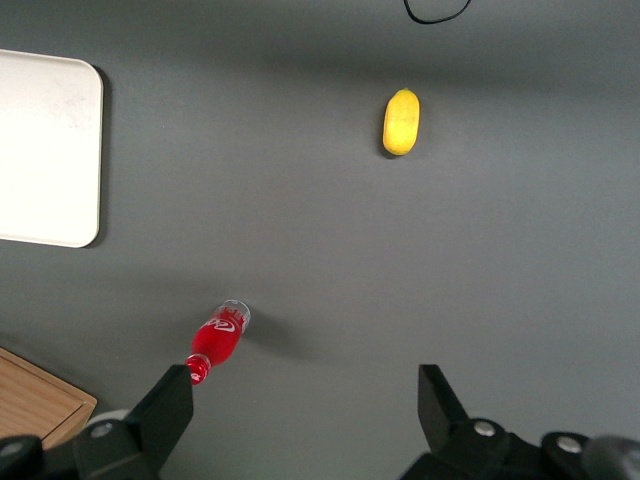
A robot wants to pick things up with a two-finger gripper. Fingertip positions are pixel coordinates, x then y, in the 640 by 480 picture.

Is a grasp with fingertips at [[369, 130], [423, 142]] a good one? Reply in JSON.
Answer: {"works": true}

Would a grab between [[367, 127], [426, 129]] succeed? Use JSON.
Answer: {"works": true}

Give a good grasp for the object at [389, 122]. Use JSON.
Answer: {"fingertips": [[376, 119], [420, 127]]}

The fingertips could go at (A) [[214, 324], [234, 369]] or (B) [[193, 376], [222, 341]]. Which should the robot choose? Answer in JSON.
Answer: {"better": "B", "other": "misses"}

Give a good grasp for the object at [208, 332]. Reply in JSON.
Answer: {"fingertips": [[180, 336], [232, 368]]}

